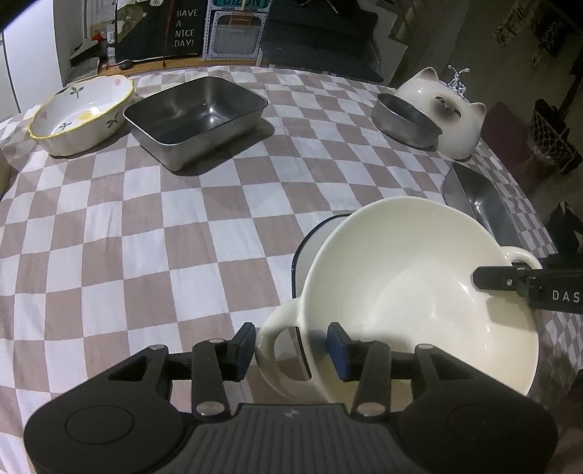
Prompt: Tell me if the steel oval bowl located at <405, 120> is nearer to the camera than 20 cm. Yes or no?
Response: No

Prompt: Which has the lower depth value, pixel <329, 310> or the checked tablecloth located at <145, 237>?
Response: Pixel <329, 310>

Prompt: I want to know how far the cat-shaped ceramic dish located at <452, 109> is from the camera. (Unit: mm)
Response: 329 mm

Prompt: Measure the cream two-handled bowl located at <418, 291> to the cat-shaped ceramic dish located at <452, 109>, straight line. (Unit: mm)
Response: 345 mm

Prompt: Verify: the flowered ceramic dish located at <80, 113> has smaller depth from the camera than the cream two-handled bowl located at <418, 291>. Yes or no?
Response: No

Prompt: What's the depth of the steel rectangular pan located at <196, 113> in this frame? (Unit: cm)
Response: 28.3 cm

